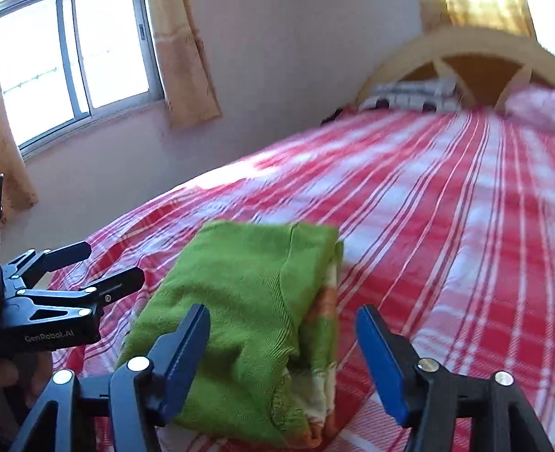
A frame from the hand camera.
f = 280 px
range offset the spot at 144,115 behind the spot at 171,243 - 894 mm.
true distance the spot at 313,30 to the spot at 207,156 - 1393 mm.
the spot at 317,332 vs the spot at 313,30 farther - The spot at 313,30.
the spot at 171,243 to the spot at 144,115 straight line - 1245 mm.
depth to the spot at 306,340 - 197 mm.
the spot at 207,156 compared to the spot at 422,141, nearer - The spot at 422,141.
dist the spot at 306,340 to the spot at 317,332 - 10 mm.
